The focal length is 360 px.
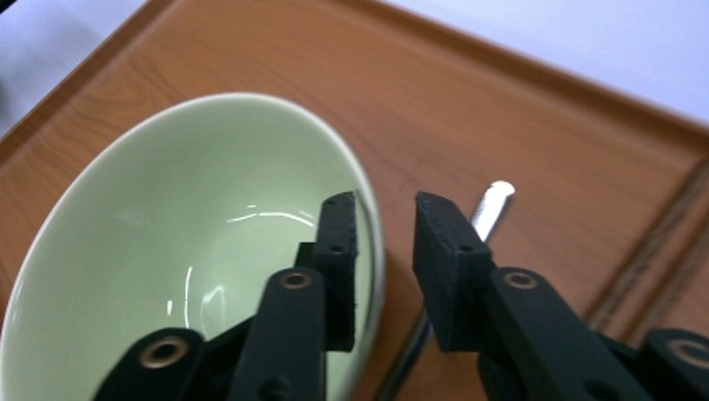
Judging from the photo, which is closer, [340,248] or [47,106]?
[340,248]

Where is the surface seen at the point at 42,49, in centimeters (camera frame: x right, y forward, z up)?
(-26.6, 30.9, 13.0)

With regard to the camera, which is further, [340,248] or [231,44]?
[231,44]

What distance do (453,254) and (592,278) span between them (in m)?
0.09

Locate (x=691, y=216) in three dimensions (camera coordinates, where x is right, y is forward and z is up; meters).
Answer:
(0.121, 0.129, -0.006)

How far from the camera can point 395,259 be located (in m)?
0.15

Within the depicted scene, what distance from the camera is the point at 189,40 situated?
254 millimetres

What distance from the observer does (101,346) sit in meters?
0.14

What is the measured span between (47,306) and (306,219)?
0.10 metres

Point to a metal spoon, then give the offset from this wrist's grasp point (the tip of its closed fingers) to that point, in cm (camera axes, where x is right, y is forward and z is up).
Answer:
[494,201], offset (5.0, 3.9, 0.6)

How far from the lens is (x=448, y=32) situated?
0.589 feet

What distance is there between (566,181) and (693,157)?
0.04 metres

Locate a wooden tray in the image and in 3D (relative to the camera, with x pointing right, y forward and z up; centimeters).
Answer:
[502,101], at (6.9, 16.8, 4.6)

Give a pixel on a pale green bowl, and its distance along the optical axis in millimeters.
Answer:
(168, 251), 168 millimeters

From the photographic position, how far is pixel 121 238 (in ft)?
0.52

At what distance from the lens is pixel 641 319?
121 mm

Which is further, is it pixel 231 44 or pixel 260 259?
pixel 231 44

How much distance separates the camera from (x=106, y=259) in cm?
15.3

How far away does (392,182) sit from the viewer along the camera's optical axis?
167 millimetres

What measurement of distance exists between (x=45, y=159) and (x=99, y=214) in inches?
5.67
